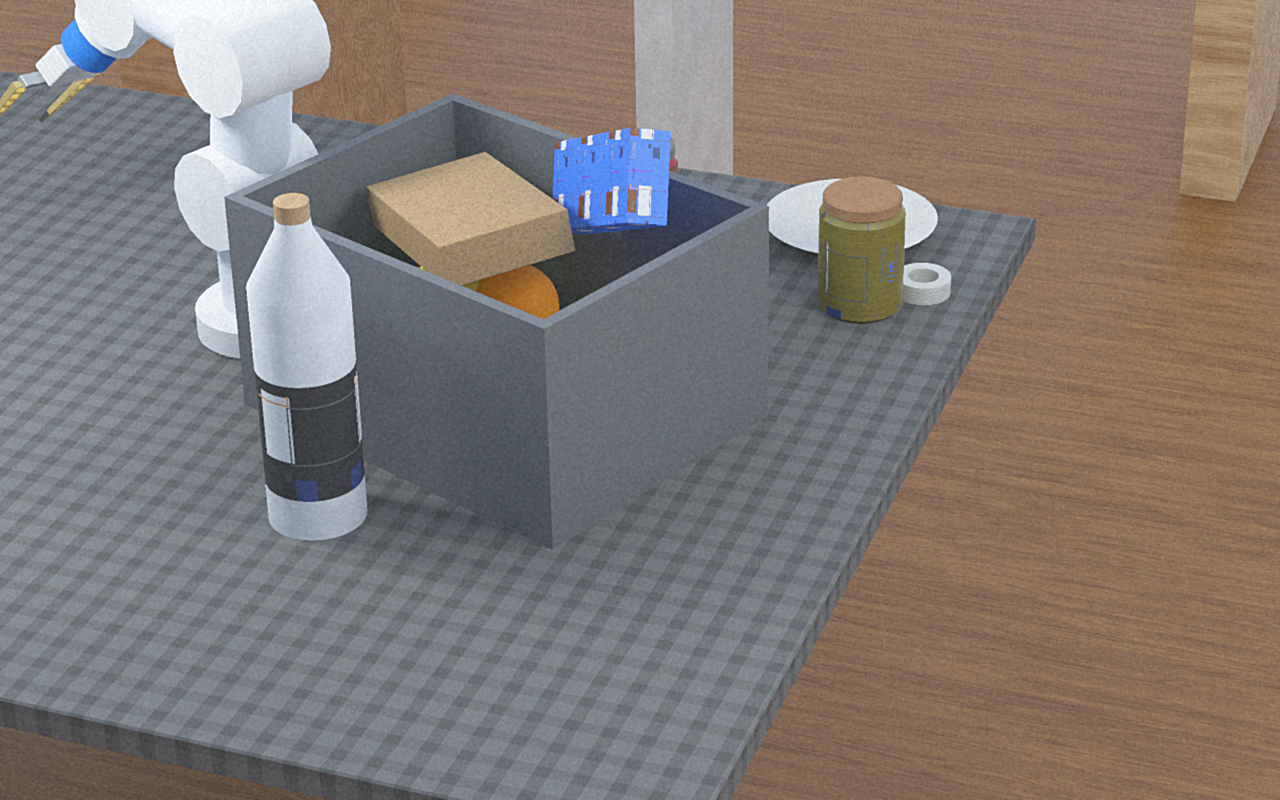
Operator: In the actual world, the jar near (861, 250) is how far from the box near (613, 180)?
Robot: 0.4 metres
Operator: What's the spatial distance between pixel (129, 41) and pixel (537, 528)?
Robot: 0.7 metres
Operator: i need the depth for the box near (613, 180)
Robot: 2.5 metres
Operator: What's the distance from my viewpoint to pixel (537, 528)?
Robot: 2.5 metres
Operator: If you measured straight from pixel (875, 735) to pixel (697, 380) with a ruler, what would you get?
Robot: 0.9 metres
Operator: closer to camera: pixel (875, 735) or pixel (697, 380)?
Robot: pixel (697, 380)
Operator: need distance pixel (76, 690) to pixel (249, 73)
Robot: 0.6 metres
Operator: Estimate the camera's range to the jar near (861, 250).
Robot: 2.8 metres
